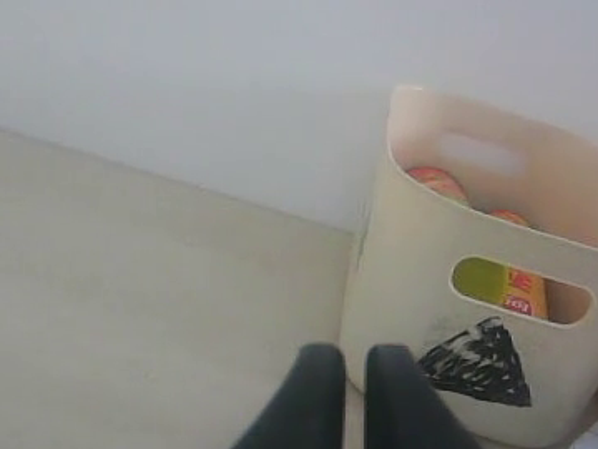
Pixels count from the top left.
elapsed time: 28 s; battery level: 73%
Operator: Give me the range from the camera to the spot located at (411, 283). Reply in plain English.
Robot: The spot located at (411, 283) sits about 443 millimetres away.
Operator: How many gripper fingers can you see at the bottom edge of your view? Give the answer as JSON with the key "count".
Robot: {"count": 2}
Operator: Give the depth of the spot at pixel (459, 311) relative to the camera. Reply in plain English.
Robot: The spot at pixel (459, 311) sits about 437 millimetres away.
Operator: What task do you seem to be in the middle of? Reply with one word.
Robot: Unclear
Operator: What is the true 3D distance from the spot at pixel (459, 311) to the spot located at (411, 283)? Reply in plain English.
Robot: approx 30 millimetres
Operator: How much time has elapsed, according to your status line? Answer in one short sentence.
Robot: The elapsed time is 28 s.
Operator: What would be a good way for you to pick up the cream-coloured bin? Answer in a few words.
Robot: Grip it by a handle cutout.
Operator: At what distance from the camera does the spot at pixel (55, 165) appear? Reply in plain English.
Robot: Maybe 675 millimetres.
